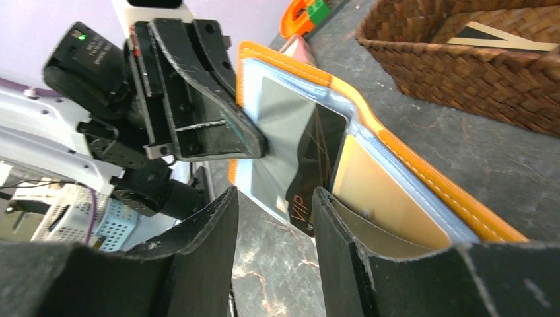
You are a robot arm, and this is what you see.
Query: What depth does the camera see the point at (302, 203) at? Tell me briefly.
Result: Around 6.1in.
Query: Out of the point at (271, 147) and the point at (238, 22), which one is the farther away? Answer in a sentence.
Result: It would be the point at (238, 22).
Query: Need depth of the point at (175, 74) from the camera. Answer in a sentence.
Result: The point at (175, 74) sits about 7.8in away.
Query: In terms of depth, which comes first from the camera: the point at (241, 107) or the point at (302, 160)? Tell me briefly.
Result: Looks like the point at (302, 160).
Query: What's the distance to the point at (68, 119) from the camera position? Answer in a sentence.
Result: I'd estimate 11.6in.
